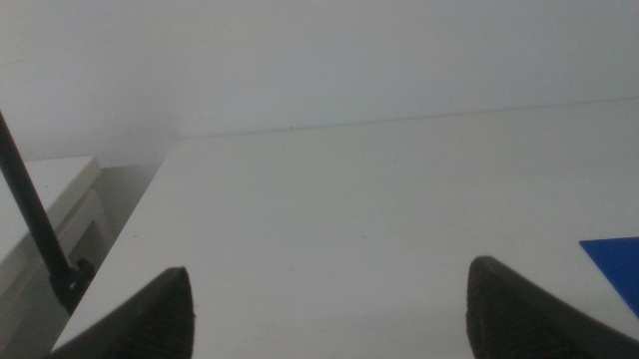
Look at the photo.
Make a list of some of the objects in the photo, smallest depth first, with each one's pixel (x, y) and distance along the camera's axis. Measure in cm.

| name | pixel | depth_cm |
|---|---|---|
| blue mat | [617, 258] | 35.1 |
| black metal pole | [69, 284] | 45.1 |
| white cabinet | [83, 211] | 58.6 |

